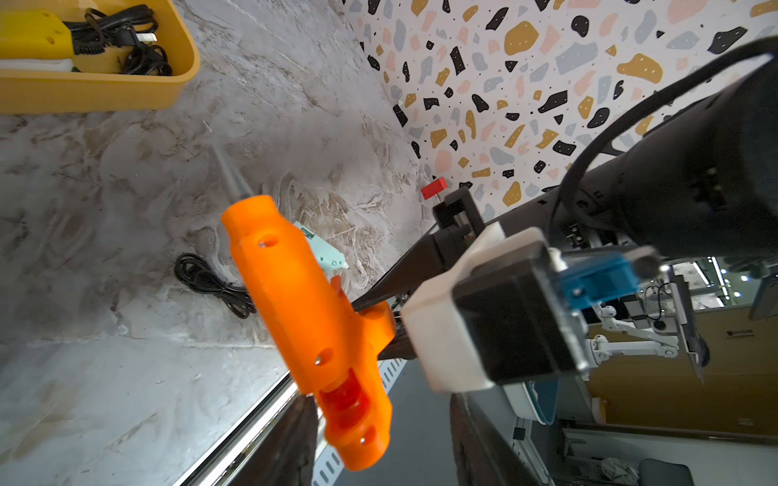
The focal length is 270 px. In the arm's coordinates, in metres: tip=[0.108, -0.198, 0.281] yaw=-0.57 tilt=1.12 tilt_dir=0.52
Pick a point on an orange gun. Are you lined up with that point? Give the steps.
Orange gun: pixel (330, 341)
Going straight down, the gripper lands at: (365, 406)
Gap right in the picture: about -0.019 m
Gap up in the picture: about 0.020 m
Picture right, in the arm's axes = (cos(yaw), sin(yaw)) = (cos(-0.57), sin(-0.57)) = (0.842, -0.540)
Picture up, in the arm's axes = (-sin(yaw), cos(yaw)) = (0.540, 0.842)
Move = gap right * picture right + gap up * picture up = -0.019 * (0.842, -0.540) + 0.020 * (0.540, 0.842) = (-0.005, 0.027) m
New position = tip + move = (0.108, -0.198) + (-0.005, 0.027) = (0.103, -0.171) m
Length of the move = sqrt((-0.005)^2 + 0.027^2) = 0.027 m
Lined up (within 0.02 m)? 0.027 >= 0.02, so no
